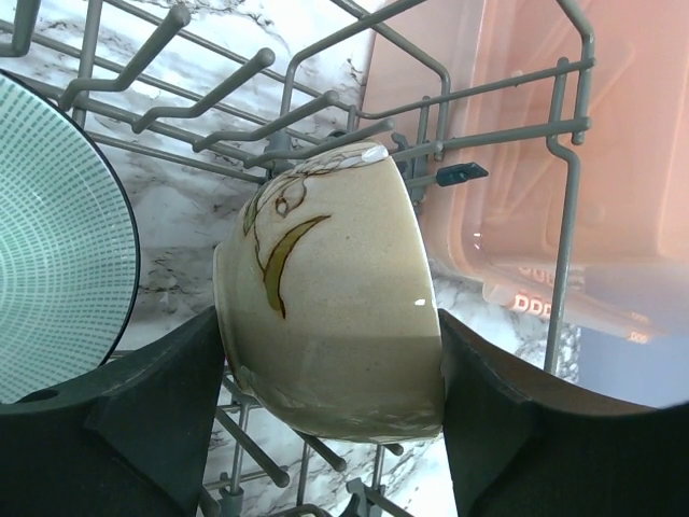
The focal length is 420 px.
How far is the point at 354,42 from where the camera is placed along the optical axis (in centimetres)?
30.1

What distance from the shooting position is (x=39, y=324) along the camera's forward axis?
0.469 feet

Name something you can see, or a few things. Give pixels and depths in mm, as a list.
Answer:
- beige bowl (335, 291): 115 mm
- green-dotted bowl (54, 238): 151 mm

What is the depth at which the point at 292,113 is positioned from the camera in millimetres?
144

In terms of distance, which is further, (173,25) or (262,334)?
(262,334)

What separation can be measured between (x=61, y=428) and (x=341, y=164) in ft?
0.31

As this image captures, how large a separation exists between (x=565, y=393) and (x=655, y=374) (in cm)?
65.5

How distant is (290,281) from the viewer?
119 millimetres

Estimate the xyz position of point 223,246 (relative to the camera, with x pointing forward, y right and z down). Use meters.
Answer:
(0.141, -0.042, -0.006)

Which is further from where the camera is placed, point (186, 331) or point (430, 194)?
point (430, 194)

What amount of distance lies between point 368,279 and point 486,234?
106 mm

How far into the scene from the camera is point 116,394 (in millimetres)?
77

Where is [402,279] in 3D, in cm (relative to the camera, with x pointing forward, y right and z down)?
(11.3, 1.4, 0.4)

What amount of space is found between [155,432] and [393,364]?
0.06 metres

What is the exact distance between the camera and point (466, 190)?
202 millimetres

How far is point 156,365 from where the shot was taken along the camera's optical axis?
0.09 meters

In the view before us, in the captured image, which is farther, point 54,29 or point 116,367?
point 54,29

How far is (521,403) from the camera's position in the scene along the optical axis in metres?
0.07
